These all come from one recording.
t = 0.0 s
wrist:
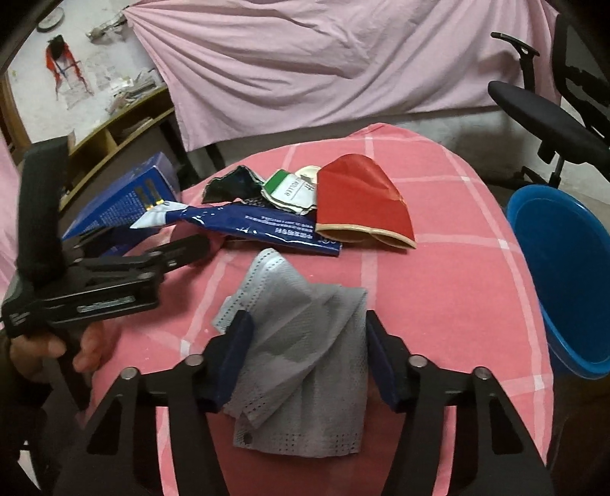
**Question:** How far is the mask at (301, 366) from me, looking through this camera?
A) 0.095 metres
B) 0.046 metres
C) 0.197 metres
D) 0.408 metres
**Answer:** A

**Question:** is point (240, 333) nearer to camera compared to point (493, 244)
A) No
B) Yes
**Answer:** B

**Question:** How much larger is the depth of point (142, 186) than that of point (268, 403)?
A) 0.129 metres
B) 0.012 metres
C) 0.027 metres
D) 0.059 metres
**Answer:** A

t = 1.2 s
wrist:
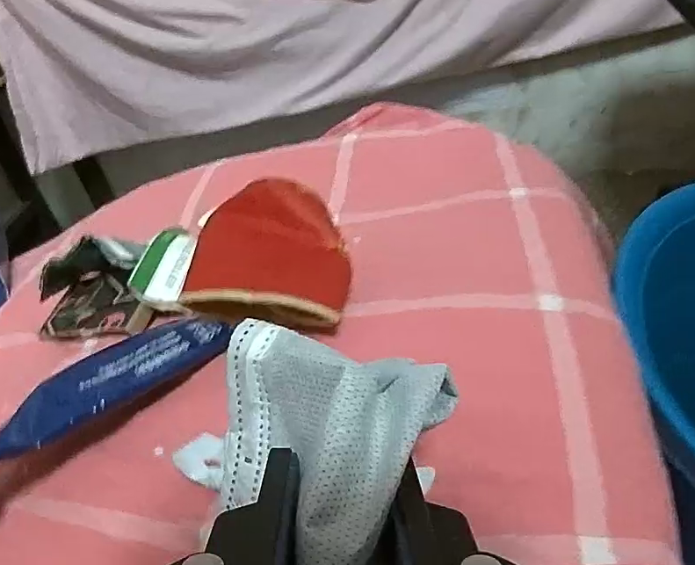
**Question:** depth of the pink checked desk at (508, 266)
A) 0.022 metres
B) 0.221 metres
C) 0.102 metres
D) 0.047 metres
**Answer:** B

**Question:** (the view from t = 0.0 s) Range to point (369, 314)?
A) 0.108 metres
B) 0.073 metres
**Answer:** A

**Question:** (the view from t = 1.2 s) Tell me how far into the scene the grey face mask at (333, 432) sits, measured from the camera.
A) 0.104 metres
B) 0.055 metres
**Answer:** A

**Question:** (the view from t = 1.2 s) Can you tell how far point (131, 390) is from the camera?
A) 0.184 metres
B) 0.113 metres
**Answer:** A

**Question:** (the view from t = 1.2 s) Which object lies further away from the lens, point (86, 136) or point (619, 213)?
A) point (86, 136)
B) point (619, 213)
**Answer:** A

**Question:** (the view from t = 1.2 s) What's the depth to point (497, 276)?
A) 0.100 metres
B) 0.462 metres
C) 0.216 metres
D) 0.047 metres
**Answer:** C

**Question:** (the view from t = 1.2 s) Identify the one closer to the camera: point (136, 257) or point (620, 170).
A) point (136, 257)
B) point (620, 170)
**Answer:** A

